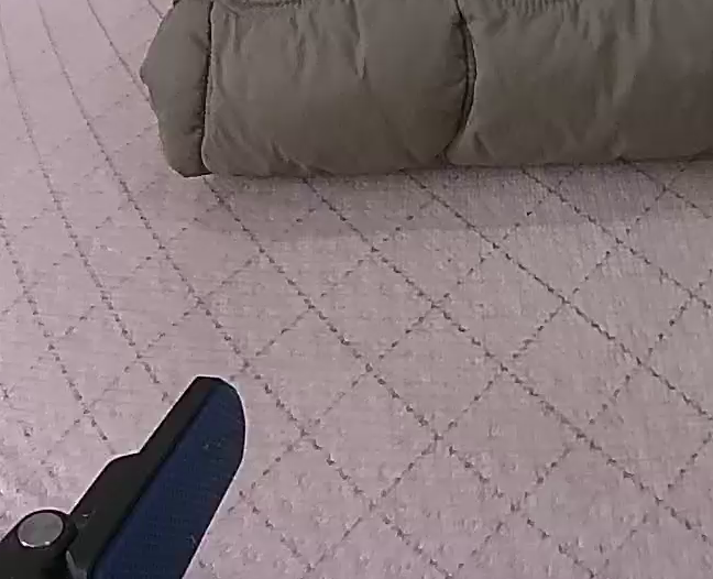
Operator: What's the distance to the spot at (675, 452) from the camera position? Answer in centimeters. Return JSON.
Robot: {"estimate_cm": 20.3}
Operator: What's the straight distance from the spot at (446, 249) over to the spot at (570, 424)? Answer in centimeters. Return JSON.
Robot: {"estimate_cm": 8.3}
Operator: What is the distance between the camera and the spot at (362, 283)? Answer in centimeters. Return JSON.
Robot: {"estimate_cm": 26.0}
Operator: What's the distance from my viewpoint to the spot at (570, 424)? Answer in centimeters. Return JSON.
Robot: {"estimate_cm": 21.7}
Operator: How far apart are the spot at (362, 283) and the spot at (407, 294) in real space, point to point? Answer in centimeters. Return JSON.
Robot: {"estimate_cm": 1.9}
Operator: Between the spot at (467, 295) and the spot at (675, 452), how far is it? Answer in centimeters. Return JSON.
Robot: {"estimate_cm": 9.4}
